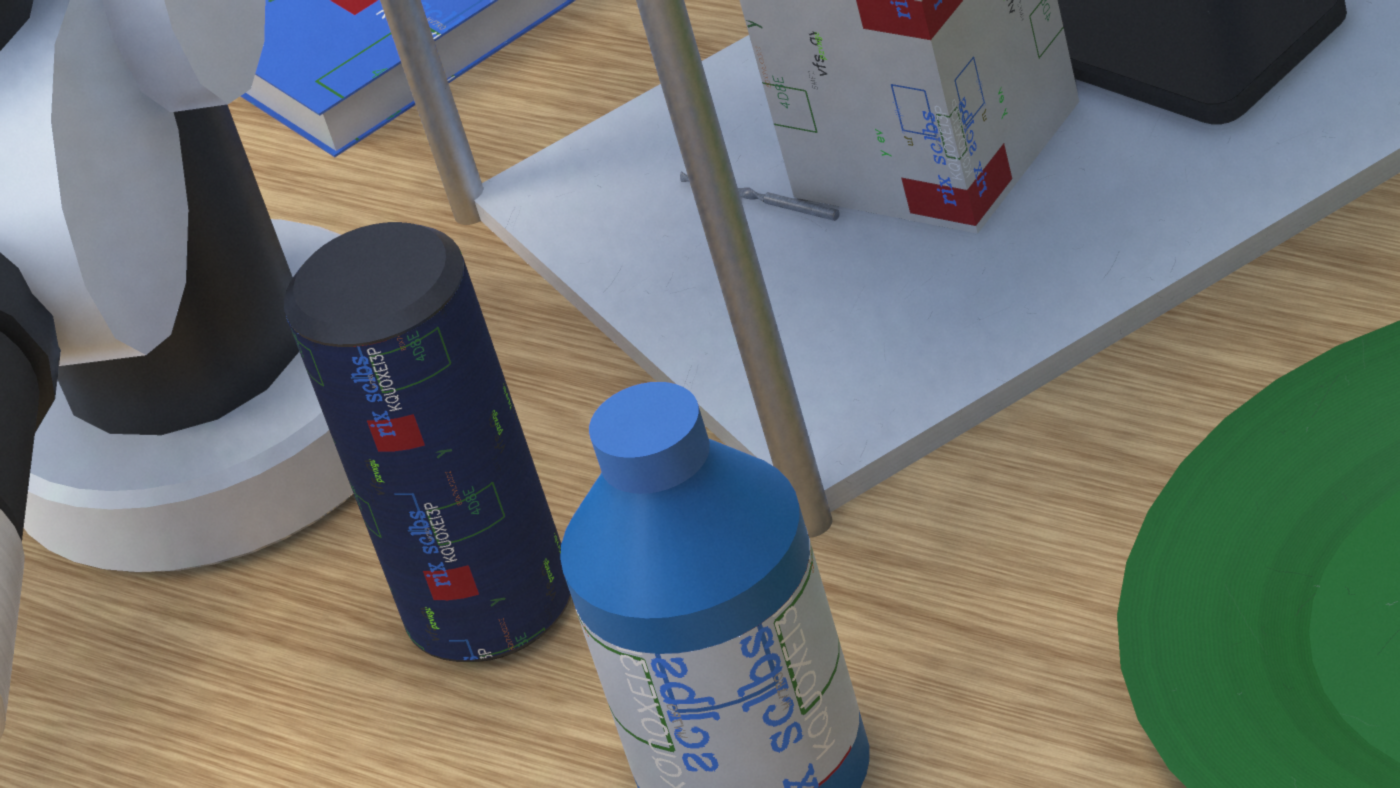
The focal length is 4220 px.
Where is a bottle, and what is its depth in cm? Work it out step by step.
Pixel: (707, 608)
Edges: (584, 634), (816, 566)
Size in the image = √((816 - 584)² + (634 - 566)²) = 242 px
Actual size ≈ 6.6 cm
Depth = focal length × actual size / size in the image = 4220 × 6.6 / 242 = 115.1 cm
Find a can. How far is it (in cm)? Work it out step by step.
Pixel: (429, 439)
Edges: (353, 230), (511, 653)
Size in the image = √((511 - 353)² + (653 - 230)²) = 452 px
Actual size ≈ 13.9 cm
Depth = focal length × actual size / size in the image = 4220 × 13.9 / 452 = 129.8 cm
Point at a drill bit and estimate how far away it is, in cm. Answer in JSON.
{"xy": [785, 202], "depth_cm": 138.3}
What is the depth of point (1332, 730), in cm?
115.6
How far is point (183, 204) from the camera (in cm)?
125.4
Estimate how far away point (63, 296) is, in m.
1.17
